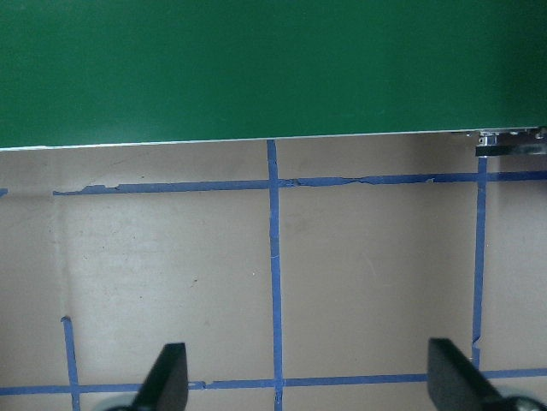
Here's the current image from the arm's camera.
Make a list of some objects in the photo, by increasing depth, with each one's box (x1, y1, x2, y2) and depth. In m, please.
1. green board: [0, 0, 547, 147], 0.366 m
2. black metal bracket: [475, 127, 547, 157], 0.393 m

